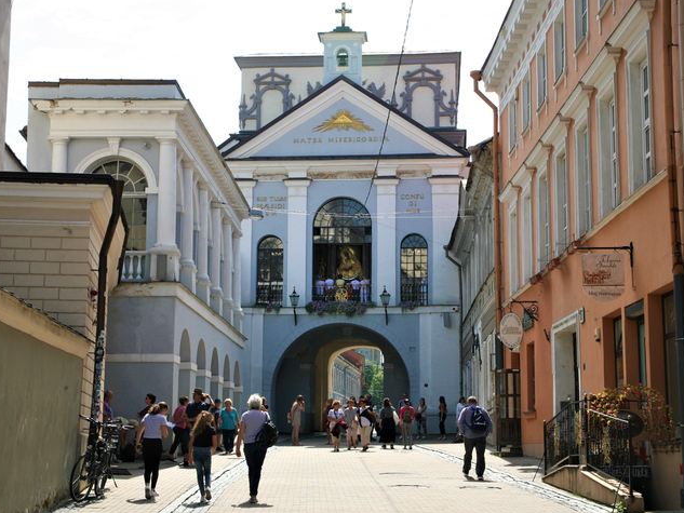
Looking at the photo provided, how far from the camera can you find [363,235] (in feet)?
143

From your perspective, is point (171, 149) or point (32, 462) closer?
point (32, 462)

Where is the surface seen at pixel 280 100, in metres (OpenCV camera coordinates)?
(-2.97, -7.50, 51.22)

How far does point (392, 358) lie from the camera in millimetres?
47606

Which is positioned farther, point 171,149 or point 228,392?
point 228,392

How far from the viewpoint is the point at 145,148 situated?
25.6 meters

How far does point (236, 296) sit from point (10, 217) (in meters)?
21.8

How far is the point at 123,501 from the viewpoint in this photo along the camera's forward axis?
1390 cm

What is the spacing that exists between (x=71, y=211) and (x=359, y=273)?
29051mm

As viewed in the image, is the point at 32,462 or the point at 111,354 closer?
the point at 32,462

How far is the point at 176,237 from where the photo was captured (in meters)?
26.8

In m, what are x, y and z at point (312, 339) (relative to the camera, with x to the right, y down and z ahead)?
(-1.29, 3.69, 47.08)

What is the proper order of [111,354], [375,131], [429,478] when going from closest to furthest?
[429,478] < [111,354] < [375,131]

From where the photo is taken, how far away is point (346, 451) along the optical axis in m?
28.5

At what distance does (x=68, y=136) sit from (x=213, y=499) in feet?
45.3

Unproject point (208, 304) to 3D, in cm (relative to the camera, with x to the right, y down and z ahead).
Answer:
(-374, 133, 2970)

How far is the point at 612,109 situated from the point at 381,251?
2689 cm

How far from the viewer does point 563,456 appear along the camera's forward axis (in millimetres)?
15647

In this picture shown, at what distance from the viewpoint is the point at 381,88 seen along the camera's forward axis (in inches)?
2037

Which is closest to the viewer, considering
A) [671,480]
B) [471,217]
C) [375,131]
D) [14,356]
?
[14,356]

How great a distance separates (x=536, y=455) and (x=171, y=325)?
882 centimetres

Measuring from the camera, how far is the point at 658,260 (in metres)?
13.1

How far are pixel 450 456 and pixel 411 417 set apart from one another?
5.32 metres
